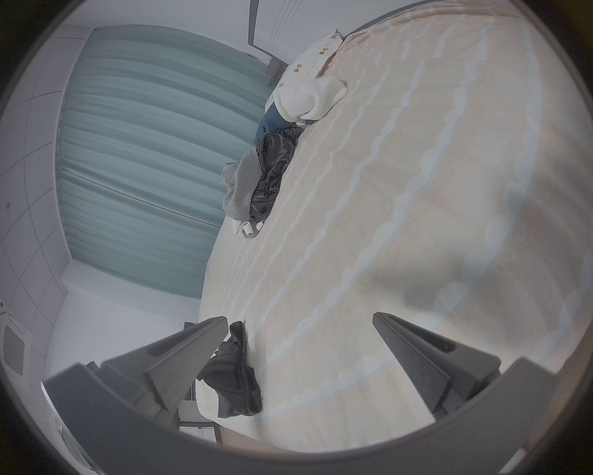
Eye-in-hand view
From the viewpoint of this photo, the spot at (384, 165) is 15 cm away.
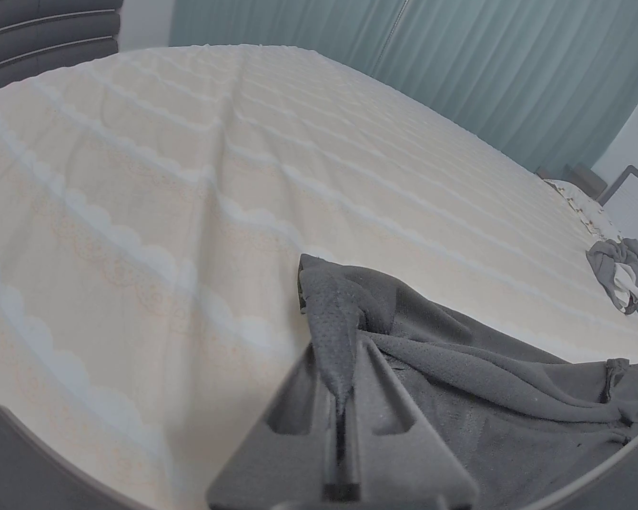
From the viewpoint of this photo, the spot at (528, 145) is 118 cm away.
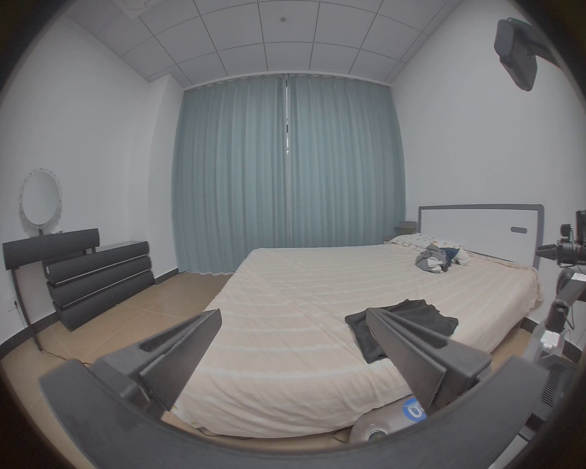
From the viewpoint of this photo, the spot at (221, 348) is 33 cm away.
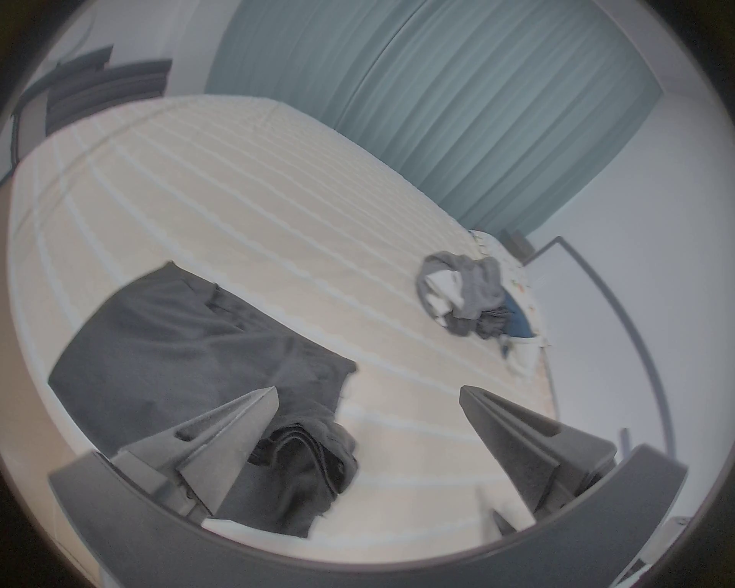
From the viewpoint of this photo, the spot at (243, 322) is 19 cm away.
